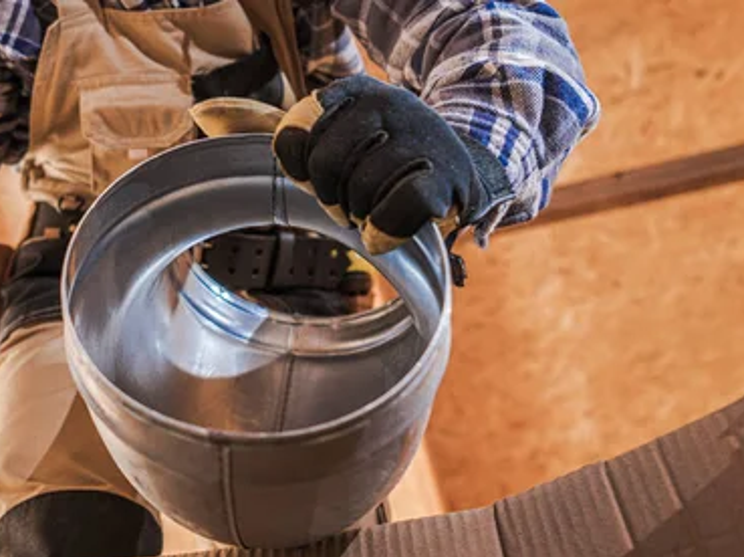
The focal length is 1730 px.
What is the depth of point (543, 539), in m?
1.064
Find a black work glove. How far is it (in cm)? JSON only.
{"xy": [386, 162], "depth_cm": 99.2}
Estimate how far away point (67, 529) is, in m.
1.238
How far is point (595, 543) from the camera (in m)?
1.043
